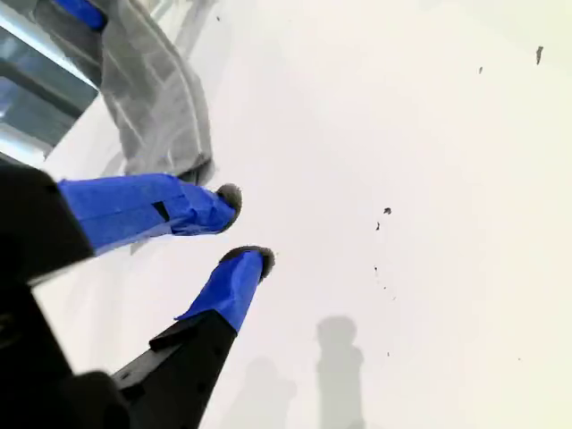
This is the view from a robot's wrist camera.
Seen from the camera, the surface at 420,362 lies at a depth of 152mm.
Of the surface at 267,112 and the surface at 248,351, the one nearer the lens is the surface at 248,351.
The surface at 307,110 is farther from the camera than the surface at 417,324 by 111mm.
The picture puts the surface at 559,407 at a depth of 120mm.
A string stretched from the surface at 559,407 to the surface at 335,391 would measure 80mm.
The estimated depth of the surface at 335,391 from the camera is 168mm.
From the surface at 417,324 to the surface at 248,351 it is 91mm.
